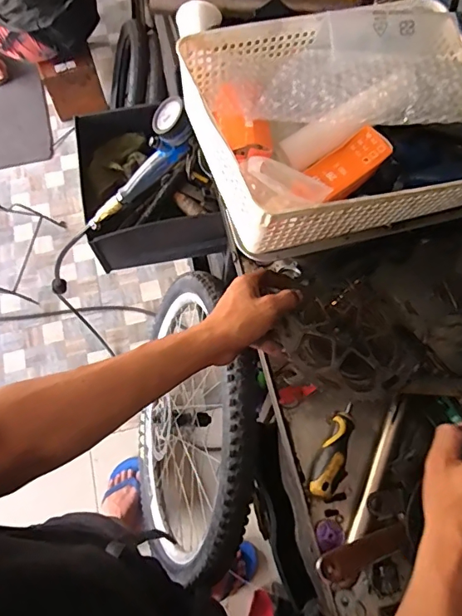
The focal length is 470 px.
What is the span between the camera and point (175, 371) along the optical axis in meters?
0.465

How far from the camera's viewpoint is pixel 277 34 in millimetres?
531

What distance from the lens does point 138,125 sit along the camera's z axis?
98.9 centimetres

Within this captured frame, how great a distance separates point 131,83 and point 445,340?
4.489 feet

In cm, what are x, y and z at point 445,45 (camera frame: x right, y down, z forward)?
(22.5, -27.5, 48.8)

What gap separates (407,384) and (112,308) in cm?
118.6

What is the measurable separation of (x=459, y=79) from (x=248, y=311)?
30.8cm

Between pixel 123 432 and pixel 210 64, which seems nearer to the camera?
pixel 210 64

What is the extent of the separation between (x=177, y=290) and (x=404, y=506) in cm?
75.5

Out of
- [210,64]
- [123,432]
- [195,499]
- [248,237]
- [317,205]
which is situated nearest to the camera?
[317,205]

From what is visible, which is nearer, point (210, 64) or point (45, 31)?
point (210, 64)

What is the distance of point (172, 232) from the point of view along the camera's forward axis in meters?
0.868

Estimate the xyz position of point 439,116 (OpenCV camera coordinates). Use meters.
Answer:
(0.208, -0.191, 0.466)

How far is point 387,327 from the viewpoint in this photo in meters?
0.584

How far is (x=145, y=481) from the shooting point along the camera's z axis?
4.158 ft

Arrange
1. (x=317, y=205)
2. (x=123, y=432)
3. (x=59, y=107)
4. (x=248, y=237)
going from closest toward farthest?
(x=317, y=205) < (x=248, y=237) < (x=123, y=432) < (x=59, y=107)

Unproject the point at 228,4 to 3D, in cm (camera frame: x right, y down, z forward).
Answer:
(-0.3, -51.1, 78.4)

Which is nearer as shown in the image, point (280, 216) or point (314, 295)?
point (280, 216)

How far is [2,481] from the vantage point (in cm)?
38.7

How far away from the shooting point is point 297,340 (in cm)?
53.8

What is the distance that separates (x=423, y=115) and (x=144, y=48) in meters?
1.287

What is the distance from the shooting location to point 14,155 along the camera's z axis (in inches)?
69.47

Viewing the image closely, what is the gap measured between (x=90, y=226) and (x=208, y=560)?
2.022 feet
